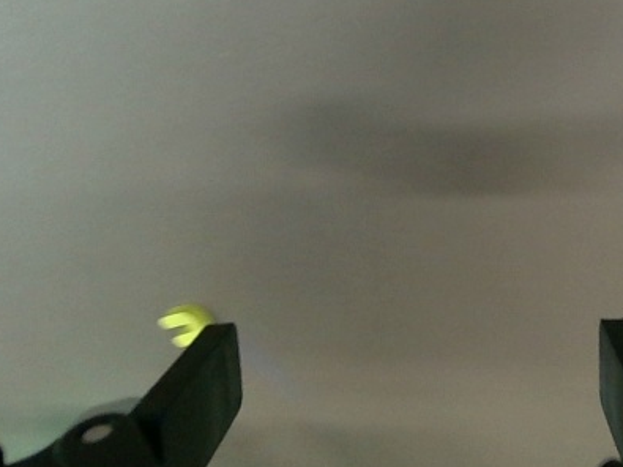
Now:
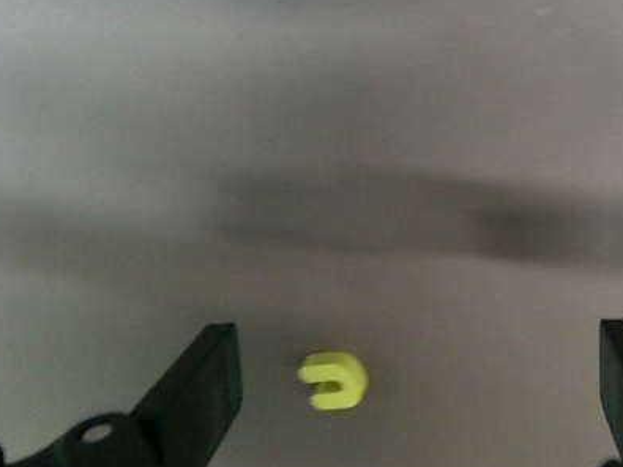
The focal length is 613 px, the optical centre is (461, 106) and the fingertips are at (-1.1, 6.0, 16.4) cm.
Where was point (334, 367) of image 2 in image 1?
[183, 314]
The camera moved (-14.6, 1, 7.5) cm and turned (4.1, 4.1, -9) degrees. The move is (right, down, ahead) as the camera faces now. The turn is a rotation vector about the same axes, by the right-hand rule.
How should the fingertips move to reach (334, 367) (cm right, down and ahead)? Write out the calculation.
Match in image 1: (183, 314)
Lens distortion: small
Without the rotation = (183, 314) rotated by (-4.1, -4.1, 9) degrees = (85, 320)
Parallax in x = 85 - 334 = -249 px
Pixels from centre = 85 - 461 = -376 px
Depth = (focal length * move right - pixels from centre * move ahead) / parallax = (613 * (-14.6) - (-376) * 7.5) / (-249) = (-8949.8 - (-2820)) / (-249) = -6129.8 / (-249) = 24.6 cm
Right of the camera = (x - centre x) * depth / focal length = (334 - 461) * 24.6 / 613 = -5.1 cm
Down from the camera = (y - centre y) * depth / focal length = (367 - 106) * 24.6 / 613 = 10.5 cm
Offset = (right, down, depth) - fingertips = (-5.1, 10.5, 24.6) - (-1.1, 6.0, 16.4) = (-4.0, 4.5, 8.2) cm
Between the fingers? no
